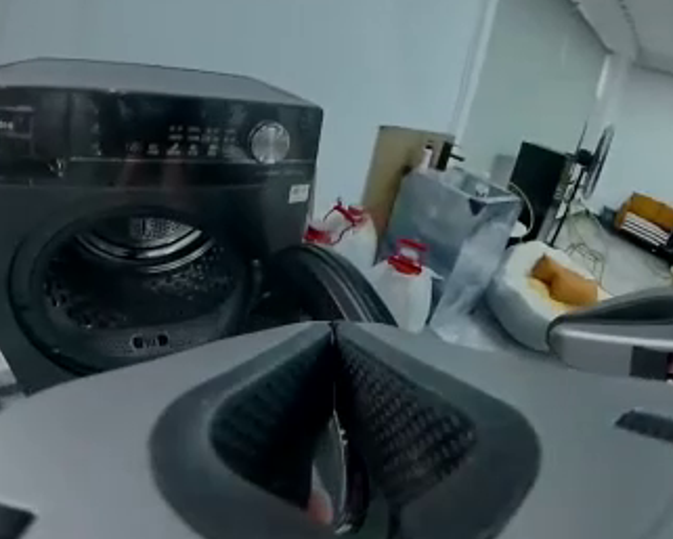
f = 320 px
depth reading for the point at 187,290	28.1 inches
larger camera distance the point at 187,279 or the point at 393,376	The point at 187,279
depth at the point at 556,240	130.5 inches
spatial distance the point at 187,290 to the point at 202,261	3.4 inches
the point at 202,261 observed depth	27.1 inches
